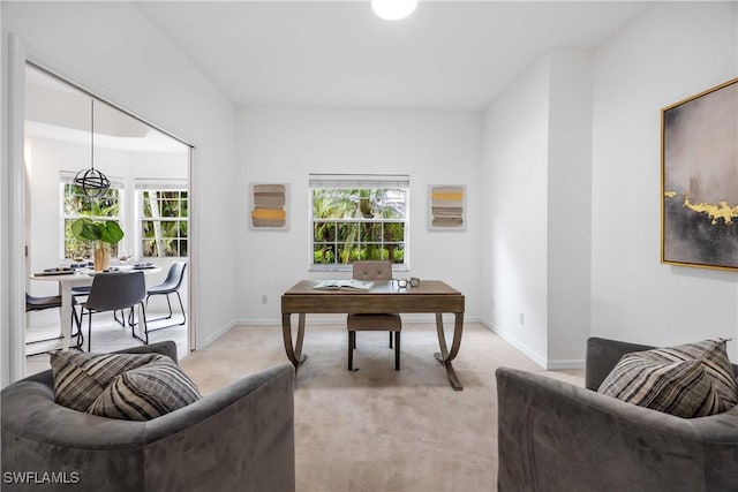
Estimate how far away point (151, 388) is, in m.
0.892
